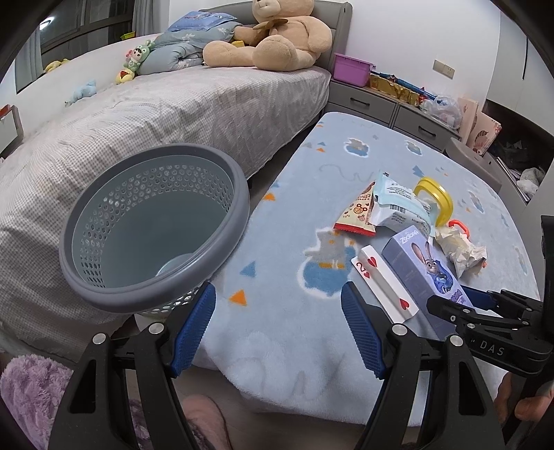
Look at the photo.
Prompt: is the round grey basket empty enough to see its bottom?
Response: Yes, you can see the bottom of it.

Prompt: how far is it the grey perforated bin at (152, 221) to the bed at (155, 114)
Give it in cm. Just the number.
Response: 23.2

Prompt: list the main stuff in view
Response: A bed with a shiny cover, a teddy bear, a grey basket, a patterned cloth with packets and boxes on it, a roll of yellow tape, drawers and a black gripper.

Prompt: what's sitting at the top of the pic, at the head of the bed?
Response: a big tan teddy bear

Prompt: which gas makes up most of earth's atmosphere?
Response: nitrogen

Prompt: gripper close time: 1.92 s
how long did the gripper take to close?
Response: 1.92 s

